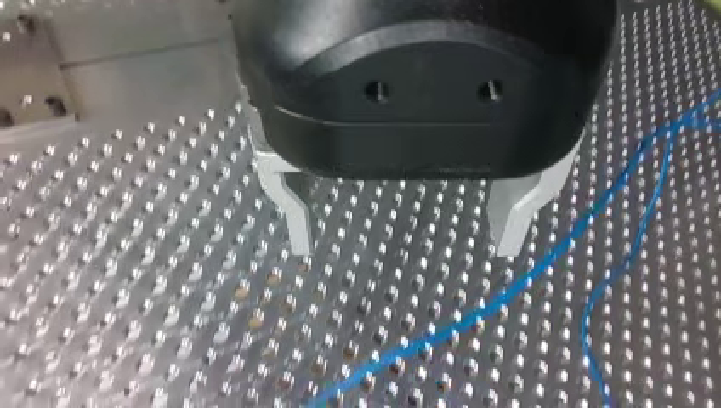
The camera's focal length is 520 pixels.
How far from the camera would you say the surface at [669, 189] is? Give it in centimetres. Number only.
42.0
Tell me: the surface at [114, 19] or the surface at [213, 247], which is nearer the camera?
surface at [213, 247]
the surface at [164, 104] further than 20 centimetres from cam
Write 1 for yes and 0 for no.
1
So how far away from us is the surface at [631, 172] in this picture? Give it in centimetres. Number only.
42.0
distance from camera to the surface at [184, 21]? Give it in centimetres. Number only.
39.7
